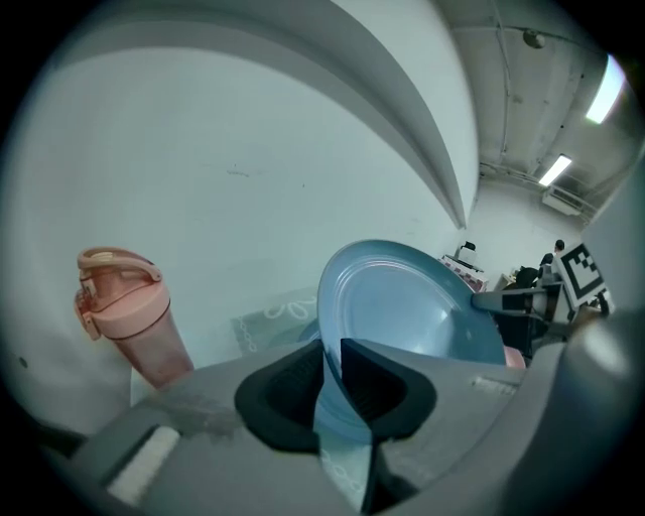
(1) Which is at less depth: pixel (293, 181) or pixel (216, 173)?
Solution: Pixel (216, 173)
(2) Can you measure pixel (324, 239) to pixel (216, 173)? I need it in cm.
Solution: Roughly 36.3 centimetres
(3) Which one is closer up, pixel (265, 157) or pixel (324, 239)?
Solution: Pixel (265, 157)
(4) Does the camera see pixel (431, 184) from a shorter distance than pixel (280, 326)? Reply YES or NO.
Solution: NO
